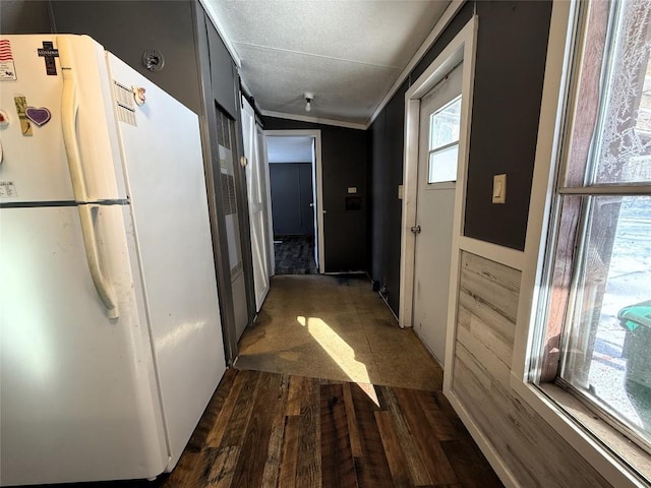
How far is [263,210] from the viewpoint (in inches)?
136

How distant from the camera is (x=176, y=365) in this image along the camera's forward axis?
120 centimetres

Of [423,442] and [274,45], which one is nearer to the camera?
[423,442]

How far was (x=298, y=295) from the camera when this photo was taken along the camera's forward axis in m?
3.26

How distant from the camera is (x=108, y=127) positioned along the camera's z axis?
860mm

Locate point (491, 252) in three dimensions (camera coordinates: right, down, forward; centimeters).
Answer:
(72, 4, 113)

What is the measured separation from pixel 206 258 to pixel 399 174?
5.83 feet

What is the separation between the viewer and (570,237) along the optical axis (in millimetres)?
874

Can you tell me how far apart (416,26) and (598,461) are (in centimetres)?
208

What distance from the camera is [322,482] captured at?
1124mm

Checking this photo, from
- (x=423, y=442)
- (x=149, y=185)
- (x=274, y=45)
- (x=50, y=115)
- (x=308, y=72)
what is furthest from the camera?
(x=308, y=72)

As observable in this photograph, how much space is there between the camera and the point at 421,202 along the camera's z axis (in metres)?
2.13

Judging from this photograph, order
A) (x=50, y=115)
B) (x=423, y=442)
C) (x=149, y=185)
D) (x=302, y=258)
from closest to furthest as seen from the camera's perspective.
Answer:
(x=50, y=115) → (x=149, y=185) → (x=423, y=442) → (x=302, y=258)

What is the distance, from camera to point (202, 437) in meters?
1.35

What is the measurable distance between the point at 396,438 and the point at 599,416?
2.77 ft

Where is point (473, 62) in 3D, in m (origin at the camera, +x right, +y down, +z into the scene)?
(0.69, -0.84, 1.21)

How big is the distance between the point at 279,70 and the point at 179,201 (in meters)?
1.73

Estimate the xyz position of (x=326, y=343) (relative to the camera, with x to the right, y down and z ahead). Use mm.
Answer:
(4, 835, 2195)

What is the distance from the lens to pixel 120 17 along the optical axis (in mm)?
1428

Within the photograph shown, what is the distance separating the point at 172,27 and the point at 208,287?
1.47 meters

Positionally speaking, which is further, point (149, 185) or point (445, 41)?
point (445, 41)

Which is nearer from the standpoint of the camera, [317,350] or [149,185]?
[149,185]

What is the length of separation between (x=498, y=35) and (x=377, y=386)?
1.91 m
